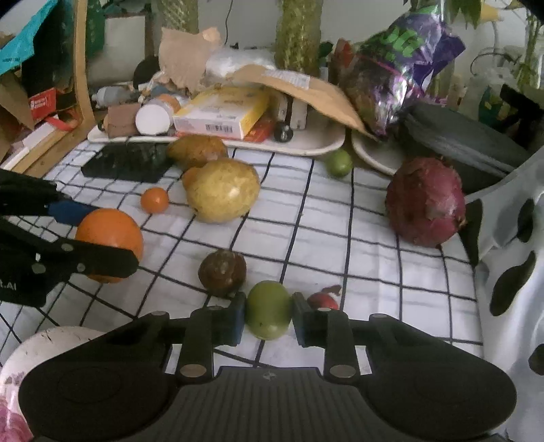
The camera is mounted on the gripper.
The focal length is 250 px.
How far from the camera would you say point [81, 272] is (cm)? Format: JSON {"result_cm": 10.8}
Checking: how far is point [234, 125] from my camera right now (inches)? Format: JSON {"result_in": 11.6}
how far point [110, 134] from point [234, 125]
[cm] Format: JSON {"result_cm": 19.6}
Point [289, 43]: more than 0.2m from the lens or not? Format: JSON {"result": true}
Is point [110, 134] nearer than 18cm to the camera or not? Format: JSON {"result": false}
